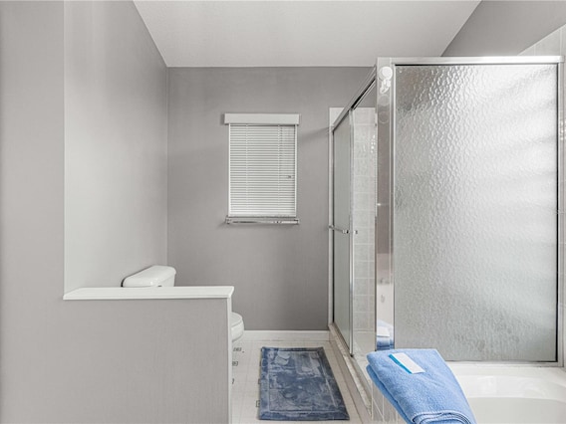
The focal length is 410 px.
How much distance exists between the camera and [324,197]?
3.62 meters

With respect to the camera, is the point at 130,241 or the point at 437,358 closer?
the point at 437,358

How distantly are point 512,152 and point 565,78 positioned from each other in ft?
1.25

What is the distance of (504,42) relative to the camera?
233 centimetres

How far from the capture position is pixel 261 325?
11.9 ft

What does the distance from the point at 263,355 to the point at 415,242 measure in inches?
73.2

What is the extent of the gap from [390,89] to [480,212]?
0.67 metres

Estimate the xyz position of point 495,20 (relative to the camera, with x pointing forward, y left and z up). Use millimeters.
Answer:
(2411, -1215, 1097)

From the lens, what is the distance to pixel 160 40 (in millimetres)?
3059

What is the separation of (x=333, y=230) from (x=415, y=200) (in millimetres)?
1764

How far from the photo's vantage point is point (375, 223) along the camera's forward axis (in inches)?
73.6

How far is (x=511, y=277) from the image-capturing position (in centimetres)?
185

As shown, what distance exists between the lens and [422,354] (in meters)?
1.38

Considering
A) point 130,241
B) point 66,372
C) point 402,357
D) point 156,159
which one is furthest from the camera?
point 156,159

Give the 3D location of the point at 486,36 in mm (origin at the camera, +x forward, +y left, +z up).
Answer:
(2520, -1218, 1053)

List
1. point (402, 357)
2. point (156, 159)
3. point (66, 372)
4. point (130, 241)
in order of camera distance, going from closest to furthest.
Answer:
point (402, 357), point (66, 372), point (130, 241), point (156, 159)

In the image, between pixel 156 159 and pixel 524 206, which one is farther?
pixel 156 159

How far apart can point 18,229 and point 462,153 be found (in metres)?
1.92

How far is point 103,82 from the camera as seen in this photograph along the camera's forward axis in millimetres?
2112

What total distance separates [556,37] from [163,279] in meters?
2.44

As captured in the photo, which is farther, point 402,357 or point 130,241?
point 130,241

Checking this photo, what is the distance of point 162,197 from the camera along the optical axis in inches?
134

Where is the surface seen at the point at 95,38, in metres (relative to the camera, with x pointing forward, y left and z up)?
(2.03, 0.93, 0.86)
